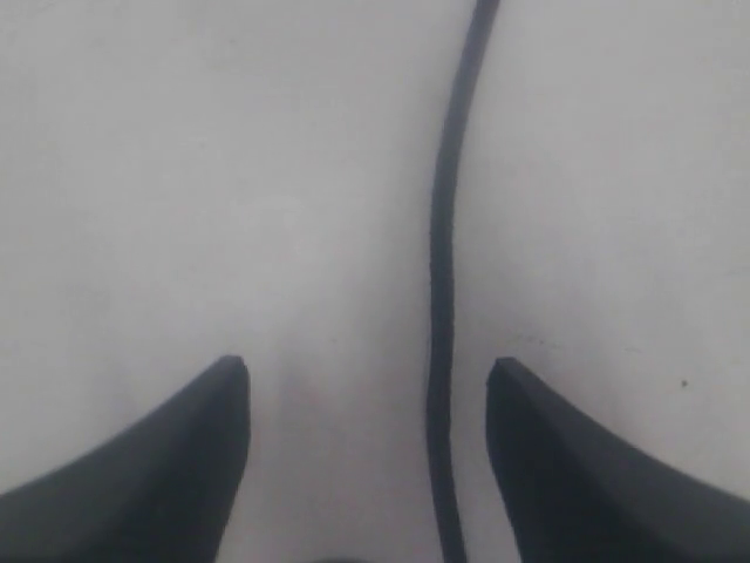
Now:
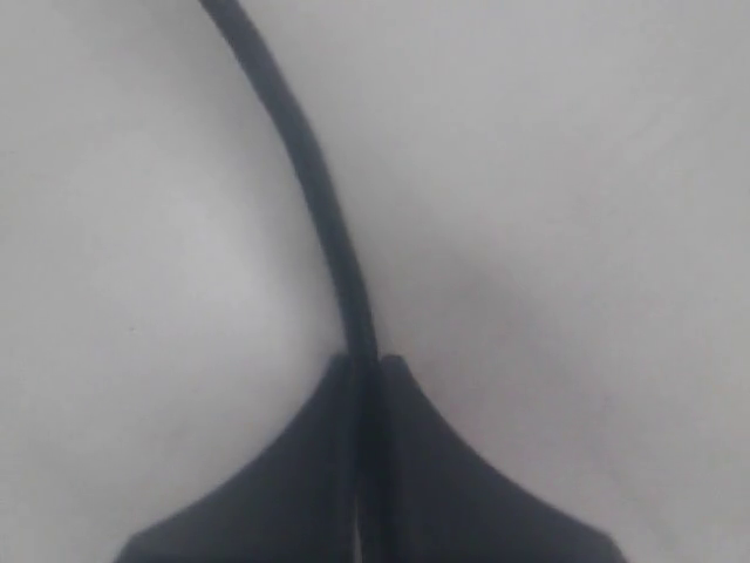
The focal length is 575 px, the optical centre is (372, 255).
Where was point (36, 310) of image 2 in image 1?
[725, 168]
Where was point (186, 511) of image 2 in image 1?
on the gripper
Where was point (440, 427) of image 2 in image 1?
on the gripper
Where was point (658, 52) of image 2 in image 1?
out of view
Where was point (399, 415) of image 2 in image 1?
on the gripper
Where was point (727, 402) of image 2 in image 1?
out of view
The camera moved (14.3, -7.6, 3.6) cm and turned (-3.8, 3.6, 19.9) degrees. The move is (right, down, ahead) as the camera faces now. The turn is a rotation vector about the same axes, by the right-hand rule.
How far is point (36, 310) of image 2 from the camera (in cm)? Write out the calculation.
In image 1: (725, 168)
Lens distortion: small
With the camera's turn undone = (725, 168) rotated by (3.8, -3.6, -19.9) degrees = (628, 25)
Parallax in x = 628 − 36 = 592 px
Pixels from centre = 628 − 372 = 256 px
Depth = (focal length × move right − pixels from centre × move ahead) / parallax = (575 × 14.3 − 256 × 3.6) / 592 = (8222.5 − 921.6) / 592 = 7300.9 / 592 = 12.3 cm
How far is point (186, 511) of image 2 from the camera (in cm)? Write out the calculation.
In image 1: it moves with the camera, so can't triangulate
Depth by eye ≈ 6.3 cm
